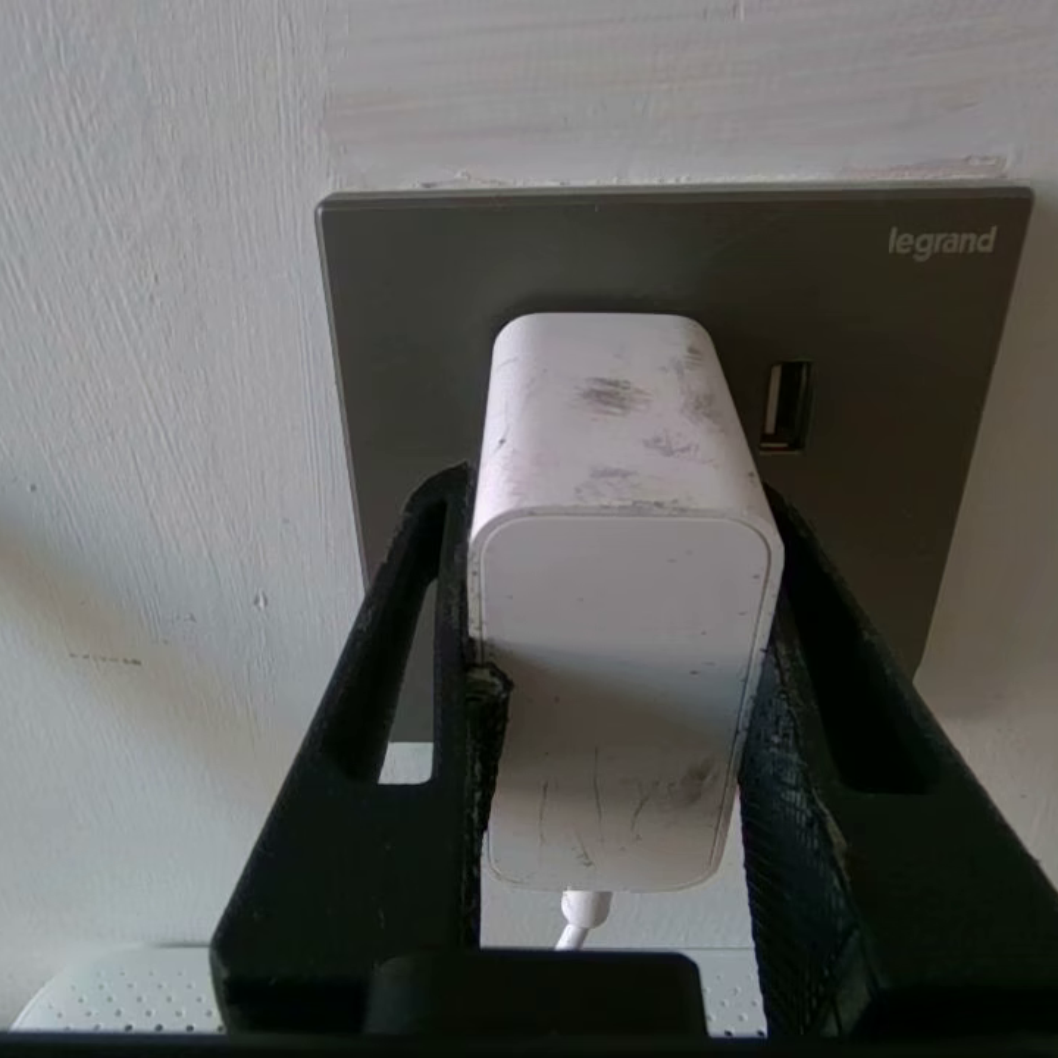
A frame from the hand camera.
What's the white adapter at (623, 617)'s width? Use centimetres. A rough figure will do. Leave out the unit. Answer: 3
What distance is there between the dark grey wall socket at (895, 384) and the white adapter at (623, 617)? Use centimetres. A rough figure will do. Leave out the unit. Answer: 5
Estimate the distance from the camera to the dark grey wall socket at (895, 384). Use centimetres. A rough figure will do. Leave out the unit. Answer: 11
